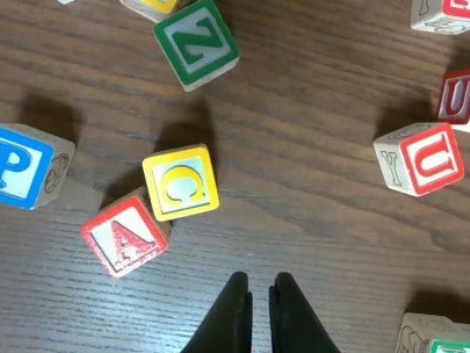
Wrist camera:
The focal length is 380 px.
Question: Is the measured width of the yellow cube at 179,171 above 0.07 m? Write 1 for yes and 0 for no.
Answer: 0

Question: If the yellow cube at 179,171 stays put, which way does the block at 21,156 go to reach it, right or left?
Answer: Right.

